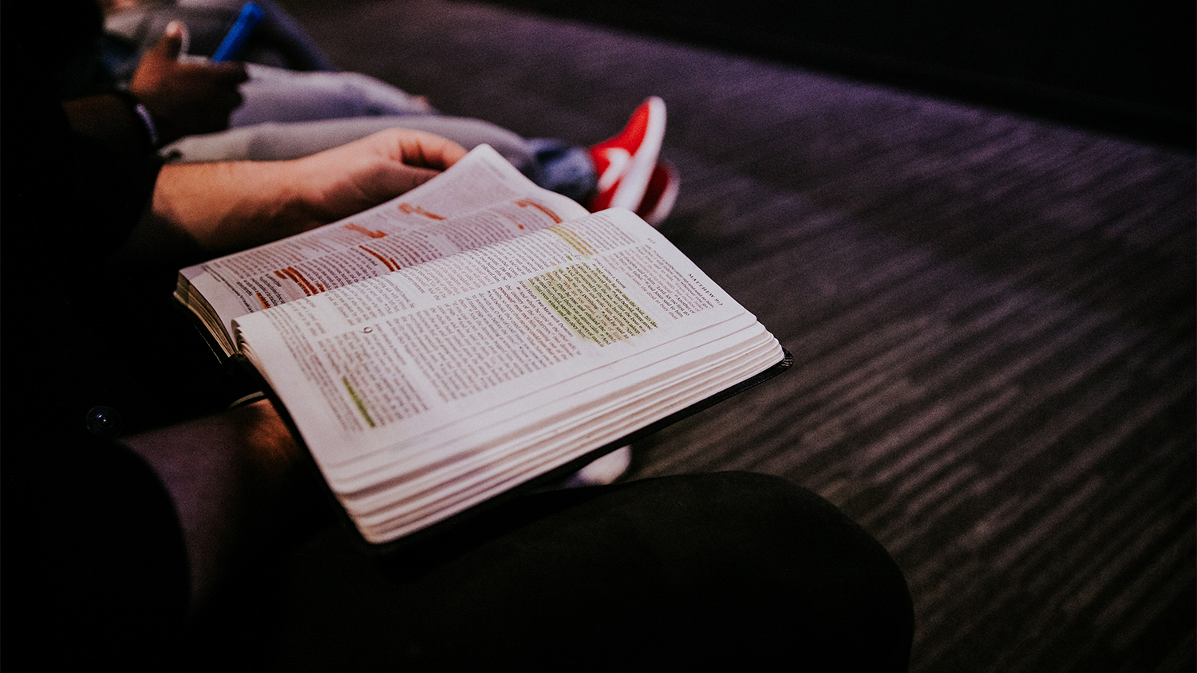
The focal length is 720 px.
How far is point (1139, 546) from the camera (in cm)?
49.0
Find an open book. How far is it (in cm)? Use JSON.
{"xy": [472, 337], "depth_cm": 28.8}
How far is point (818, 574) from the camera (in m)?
0.275
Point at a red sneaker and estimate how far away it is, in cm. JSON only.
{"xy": [629, 158], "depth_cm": 73.1}
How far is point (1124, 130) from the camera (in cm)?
102.8
